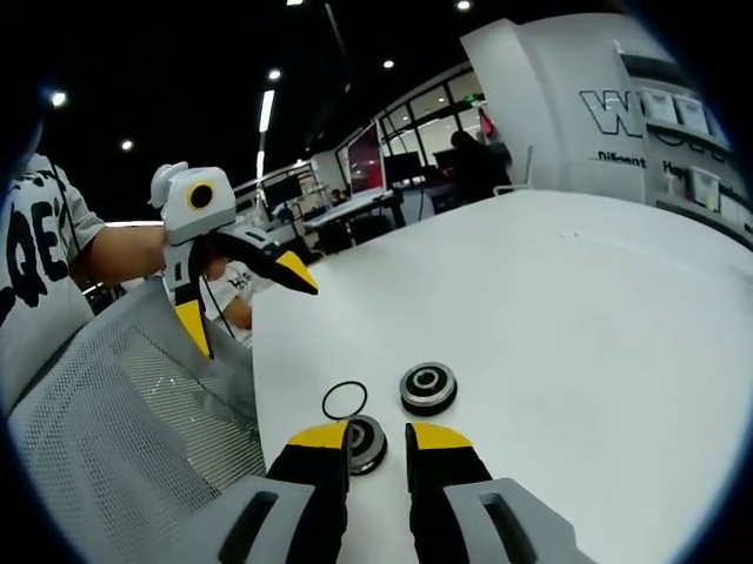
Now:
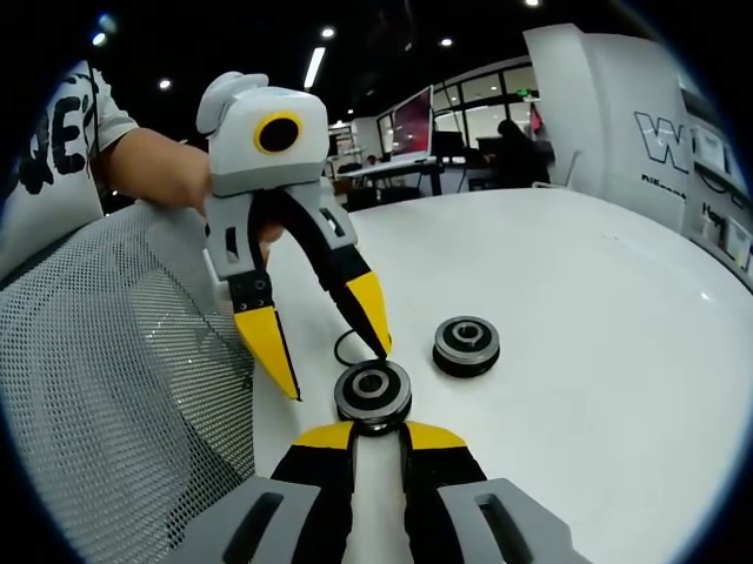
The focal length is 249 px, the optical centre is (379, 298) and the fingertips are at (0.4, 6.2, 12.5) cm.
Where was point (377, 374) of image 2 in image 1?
[355, 428]
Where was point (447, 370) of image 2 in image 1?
[414, 412]
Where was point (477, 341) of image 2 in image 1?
[435, 384]
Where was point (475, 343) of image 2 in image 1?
[434, 386]
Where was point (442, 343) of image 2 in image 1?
[406, 392]
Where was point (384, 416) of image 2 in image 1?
[365, 458]
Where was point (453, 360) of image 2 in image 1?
[417, 404]
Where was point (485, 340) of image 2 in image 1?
[442, 382]
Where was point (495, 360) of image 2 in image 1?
[455, 394]
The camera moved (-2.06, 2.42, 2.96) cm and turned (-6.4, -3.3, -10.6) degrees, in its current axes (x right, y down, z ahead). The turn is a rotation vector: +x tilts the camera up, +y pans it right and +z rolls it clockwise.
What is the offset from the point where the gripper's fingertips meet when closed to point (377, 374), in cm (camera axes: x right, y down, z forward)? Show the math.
Match in image 1: (355, 428)
Lens distortion: too large to triangulate
Estimated depth ≈ 13.2 cm
Right of the camera ≈ -0.1 cm
Down from the camera ≈ 4.2 cm
From the fingertips = (right, down, depth) - fingertips = (-0.1, 4.2, 13.2) - (0.4, 6.2, 12.5) = (-0.5, -2.0, 0.7) cm
Between the fingers? no
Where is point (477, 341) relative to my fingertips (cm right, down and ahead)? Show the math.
Match in image 1: (435, 384)
Lens distortion: too large to triangulate
Estimated depth ≈ 13.9 cm
Right of the camera ≈ 5.8 cm
Down from the camera ≈ 2.6 cm
From the fingertips = (right, down, depth) - fingertips = (5.8, 2.6, 13.9) - (0.4, 6.2, 12.5) = (5.4, -3.6, 1.4) cm
Between the fingers? no
